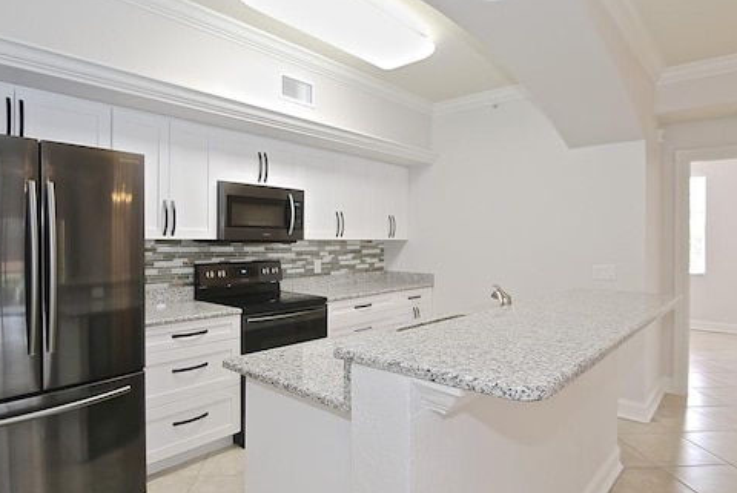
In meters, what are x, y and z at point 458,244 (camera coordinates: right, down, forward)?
(0.85, -0.02, 4.45)

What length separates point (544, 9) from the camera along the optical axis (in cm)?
214

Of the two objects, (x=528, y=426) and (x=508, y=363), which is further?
(x=528, y=426)

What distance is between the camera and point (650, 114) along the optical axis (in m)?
3.62

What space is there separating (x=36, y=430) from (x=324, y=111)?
2.63m

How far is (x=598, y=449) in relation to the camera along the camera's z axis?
8.22ft

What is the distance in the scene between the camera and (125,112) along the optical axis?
2565 mm

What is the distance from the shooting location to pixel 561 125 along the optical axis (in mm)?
3492

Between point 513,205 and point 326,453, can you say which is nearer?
point 326,453

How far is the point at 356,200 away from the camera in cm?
417

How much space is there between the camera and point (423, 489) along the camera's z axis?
1.12m

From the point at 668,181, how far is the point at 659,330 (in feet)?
4.22

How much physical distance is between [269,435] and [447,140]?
142 inches

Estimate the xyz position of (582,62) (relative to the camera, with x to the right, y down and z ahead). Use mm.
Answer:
(1196, -1035, 2630)

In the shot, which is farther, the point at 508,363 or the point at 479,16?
the point at 479,16

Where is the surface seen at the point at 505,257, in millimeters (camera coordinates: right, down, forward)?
(1213, 92, 4180)

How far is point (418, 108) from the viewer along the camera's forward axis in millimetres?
4419

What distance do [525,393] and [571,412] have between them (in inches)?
57.1

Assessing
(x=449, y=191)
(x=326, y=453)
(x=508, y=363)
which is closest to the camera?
(x=508, y=363)

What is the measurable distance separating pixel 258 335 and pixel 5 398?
1398 millimetres

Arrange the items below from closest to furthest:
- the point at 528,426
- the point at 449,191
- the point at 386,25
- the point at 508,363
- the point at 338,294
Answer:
the point at 508,363 → the point at 528,426 → the point at 386,25 → the point at 338,294 → the point at 449,191

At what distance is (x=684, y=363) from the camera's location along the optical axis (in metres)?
4.24

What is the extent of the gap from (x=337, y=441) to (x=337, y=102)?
9.31 ft
